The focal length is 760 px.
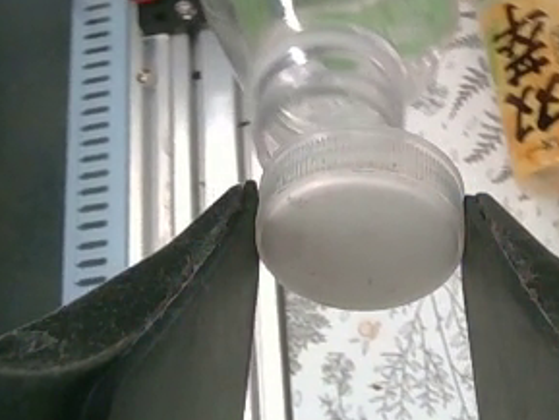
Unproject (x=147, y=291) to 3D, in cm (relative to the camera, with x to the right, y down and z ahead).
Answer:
(-1.6, 1.0, 9.7)

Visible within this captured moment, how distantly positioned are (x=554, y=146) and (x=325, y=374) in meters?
0.174

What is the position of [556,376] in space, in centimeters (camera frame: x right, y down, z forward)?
(2.7, 1.6, 7.5)

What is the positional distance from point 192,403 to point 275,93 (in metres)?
0.076

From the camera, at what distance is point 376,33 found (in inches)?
6.54

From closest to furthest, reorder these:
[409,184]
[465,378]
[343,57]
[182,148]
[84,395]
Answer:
[84,395] → [409,184] → [343,57] → [465,378] → [182,148]

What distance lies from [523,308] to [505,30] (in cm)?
33.3

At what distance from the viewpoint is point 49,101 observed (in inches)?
20.40

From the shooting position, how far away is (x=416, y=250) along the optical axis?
138mm

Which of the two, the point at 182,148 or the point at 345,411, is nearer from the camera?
the point at 345,411

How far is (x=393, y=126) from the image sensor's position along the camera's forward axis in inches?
5.97

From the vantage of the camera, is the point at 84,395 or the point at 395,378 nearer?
the point at 84,395

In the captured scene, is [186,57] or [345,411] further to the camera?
[186,57]

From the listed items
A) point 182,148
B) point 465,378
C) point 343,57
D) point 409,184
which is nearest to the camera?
point 409,184

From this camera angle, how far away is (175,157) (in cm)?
48.5

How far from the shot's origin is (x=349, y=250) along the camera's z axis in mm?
139

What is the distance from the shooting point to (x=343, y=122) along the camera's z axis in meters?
0.142

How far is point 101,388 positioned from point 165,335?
1.9 cm

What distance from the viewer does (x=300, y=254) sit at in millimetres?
141

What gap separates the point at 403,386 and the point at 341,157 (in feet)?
1.004

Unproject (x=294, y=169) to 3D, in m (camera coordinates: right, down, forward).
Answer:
(0.003, -0.007, 0.136)

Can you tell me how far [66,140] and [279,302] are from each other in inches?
7.06

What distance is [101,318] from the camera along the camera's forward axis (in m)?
0.089
